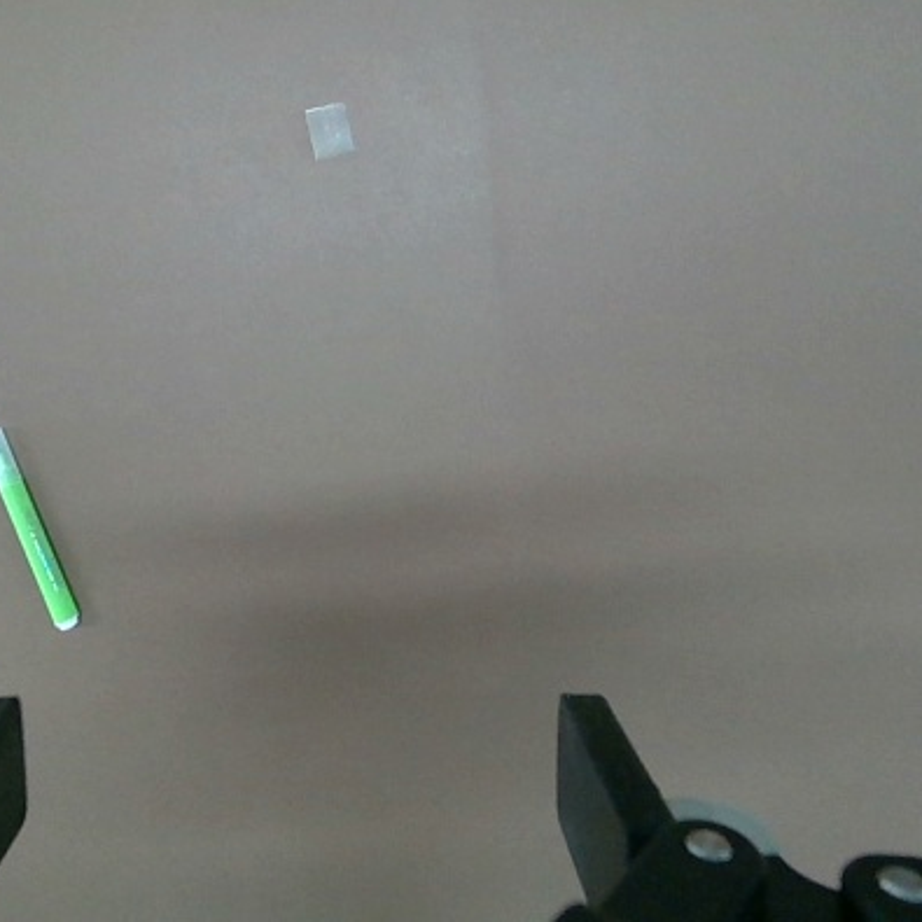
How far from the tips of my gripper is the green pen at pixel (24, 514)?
17.4 inches.
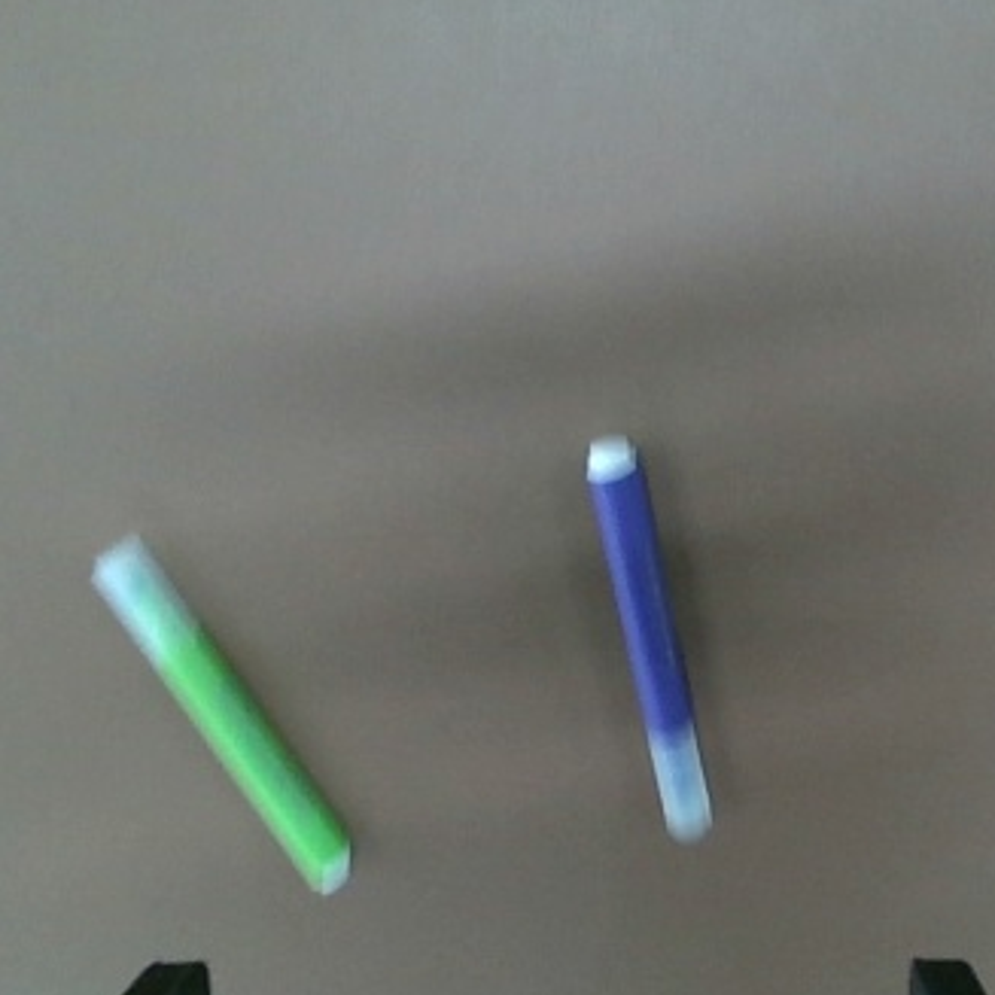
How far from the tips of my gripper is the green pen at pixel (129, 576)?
10.3 inches.
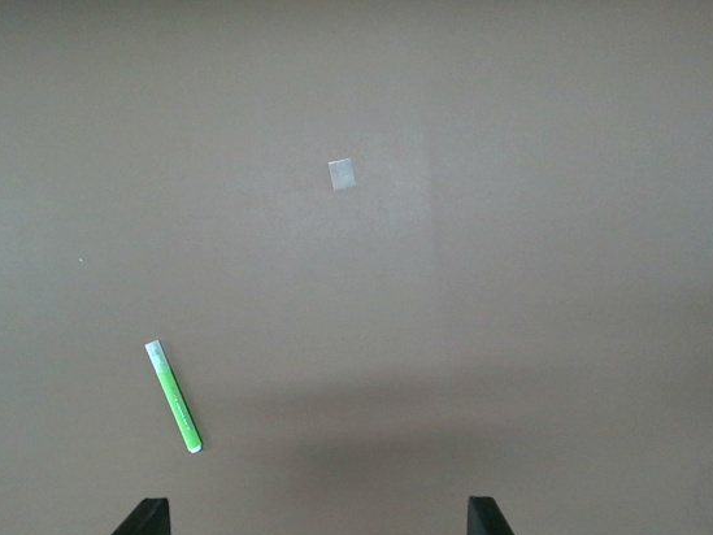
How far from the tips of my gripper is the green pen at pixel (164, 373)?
17.4 inches.
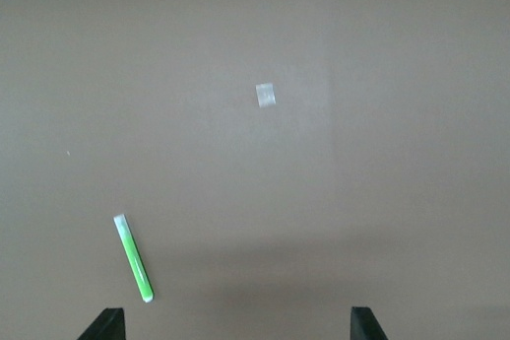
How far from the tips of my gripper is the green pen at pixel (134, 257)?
17.2 inches.
